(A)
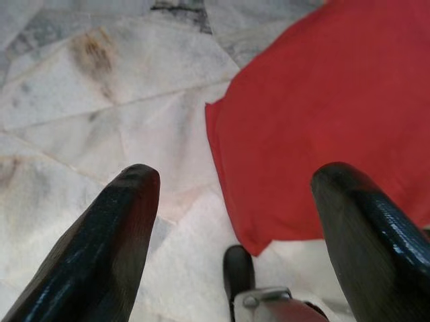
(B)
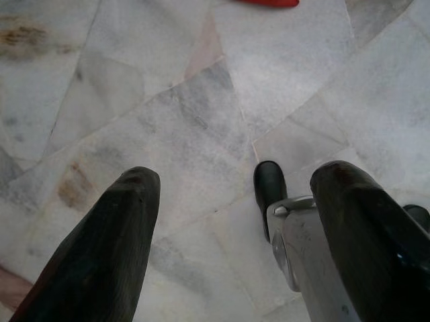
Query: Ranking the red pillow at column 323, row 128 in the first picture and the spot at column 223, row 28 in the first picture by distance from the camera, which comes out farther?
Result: spot at column 223, row 28 in the first picture
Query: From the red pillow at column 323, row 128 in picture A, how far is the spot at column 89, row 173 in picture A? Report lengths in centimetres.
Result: 57.2
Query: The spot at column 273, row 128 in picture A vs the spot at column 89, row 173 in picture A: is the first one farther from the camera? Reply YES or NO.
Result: NO
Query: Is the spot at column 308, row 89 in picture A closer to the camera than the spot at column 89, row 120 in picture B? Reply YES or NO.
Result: YES
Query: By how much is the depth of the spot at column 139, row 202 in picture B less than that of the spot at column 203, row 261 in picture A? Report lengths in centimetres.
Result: 54.3
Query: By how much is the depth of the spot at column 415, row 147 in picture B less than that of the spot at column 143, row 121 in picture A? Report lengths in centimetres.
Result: 12.3
